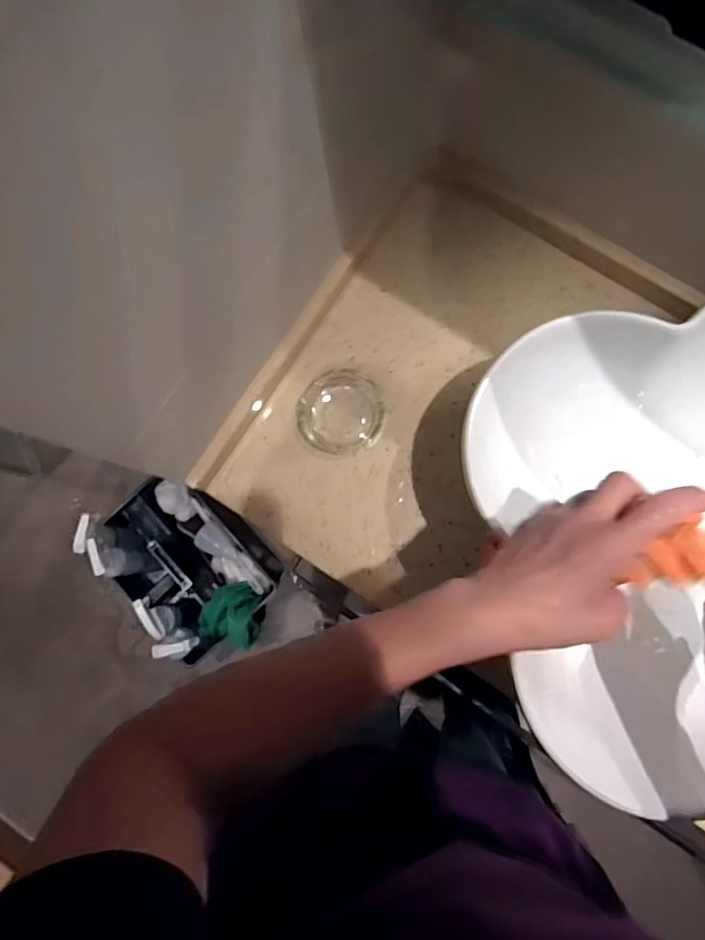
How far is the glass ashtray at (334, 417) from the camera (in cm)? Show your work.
Edge pixels: (295, 412), (385, 412)
Real span ≈ 11.2 cm
Span in the image = 385 - 295 = 90 px
Focal length ≈ 550 px
Depth = focal length · real span / span in the image = 550 · 11.2 / 90 = 68.4 cm
